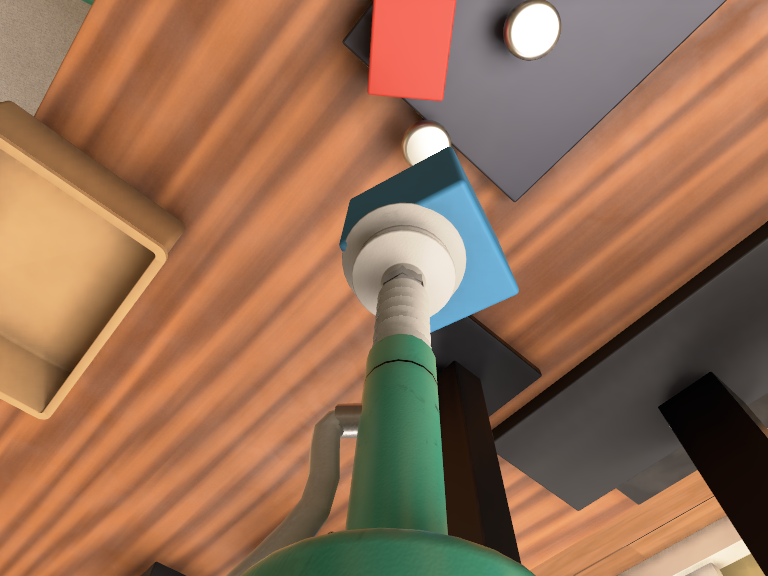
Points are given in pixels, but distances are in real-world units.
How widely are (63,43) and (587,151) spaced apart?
1239 millimetres

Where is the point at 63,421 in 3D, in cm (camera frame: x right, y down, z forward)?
(-34.6, 14.4, 56.8)

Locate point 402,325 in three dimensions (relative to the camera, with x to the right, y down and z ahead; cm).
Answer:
(0.5, 1.0, 14.1)

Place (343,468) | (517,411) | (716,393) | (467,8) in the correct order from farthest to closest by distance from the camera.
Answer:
(343,468)
(517,411)
(716,393)
(467,8)

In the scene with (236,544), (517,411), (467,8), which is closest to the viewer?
(467,8)

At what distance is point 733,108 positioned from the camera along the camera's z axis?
1.313 feet

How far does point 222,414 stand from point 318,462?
0.492m

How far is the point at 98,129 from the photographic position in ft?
1.368

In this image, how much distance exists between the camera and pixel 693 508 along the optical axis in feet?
6.235

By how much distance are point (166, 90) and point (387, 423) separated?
0.384 m

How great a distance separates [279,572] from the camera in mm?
62

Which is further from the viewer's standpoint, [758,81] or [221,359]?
[221,359]

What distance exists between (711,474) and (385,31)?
43.0 centimetres

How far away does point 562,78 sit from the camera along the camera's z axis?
0.378 metres

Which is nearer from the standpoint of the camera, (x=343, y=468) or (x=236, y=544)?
(x=343, y=468)

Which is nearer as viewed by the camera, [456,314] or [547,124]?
[456,314]

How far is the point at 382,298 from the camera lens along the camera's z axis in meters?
0.159

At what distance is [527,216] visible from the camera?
1.461 ft

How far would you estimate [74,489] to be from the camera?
0.620m

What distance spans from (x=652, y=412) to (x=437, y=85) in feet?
1.279

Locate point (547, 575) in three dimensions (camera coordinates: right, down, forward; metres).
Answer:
(0.653, 1.149, 2.106)

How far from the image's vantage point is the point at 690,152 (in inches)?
16.41

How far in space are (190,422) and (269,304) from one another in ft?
0.588
